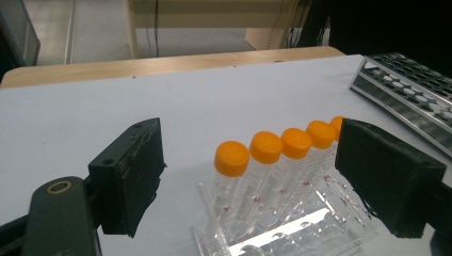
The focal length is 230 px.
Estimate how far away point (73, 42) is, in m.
1.897
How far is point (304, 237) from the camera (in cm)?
16.5
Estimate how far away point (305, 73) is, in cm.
50.9
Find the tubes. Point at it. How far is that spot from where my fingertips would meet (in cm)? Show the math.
Where the fingertips would meet: at (246, 132), depth ≈ 11.2 cm
Tubes: at (277, 145), depth ≈ 15.0 cm
Forward = object depth - fingertip depth = 15.0 - 11.2 = 3.8 cm
Right of the fingertips ≈ 2.4 cm
Down from the fingertips ≈ 0.9 cm
Distance = √(forward² + right² + down²) = √(3.8² + 2.4² + 0.9²) = 4.6 cm
